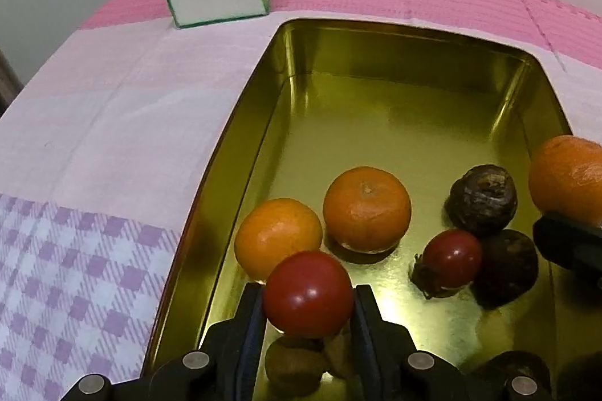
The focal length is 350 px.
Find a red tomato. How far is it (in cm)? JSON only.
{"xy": [308, 295], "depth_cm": 10.2}
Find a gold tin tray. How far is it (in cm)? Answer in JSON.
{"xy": [337, 95], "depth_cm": 23.2}
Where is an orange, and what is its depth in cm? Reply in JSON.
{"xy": [574, 175], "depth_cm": 9.4}
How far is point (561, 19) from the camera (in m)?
0.307
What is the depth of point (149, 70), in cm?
27.3
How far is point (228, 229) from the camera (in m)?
0.174
